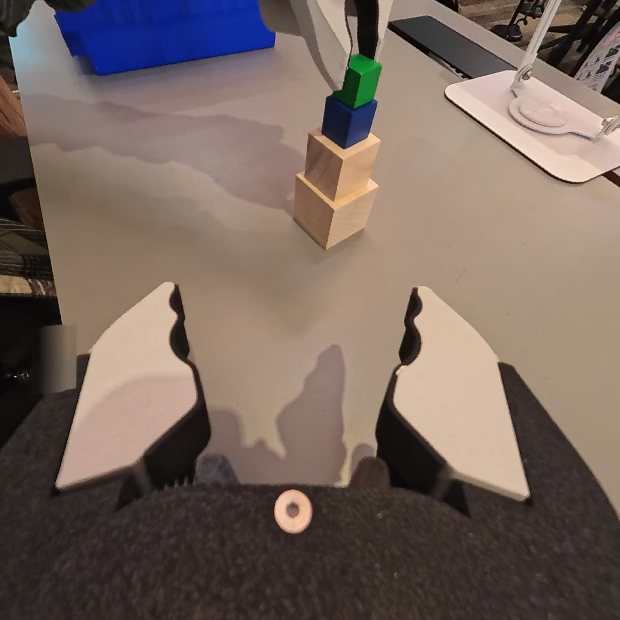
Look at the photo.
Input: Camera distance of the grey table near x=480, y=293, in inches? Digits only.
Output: 10.8
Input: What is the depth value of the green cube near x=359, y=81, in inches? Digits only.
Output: 7.0
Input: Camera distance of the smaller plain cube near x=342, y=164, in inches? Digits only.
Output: 8.3
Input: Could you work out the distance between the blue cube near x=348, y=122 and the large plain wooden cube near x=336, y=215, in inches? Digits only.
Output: 2.7
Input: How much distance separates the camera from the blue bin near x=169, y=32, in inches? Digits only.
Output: 15.0
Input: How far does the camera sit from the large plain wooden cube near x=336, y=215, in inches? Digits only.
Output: 9.8
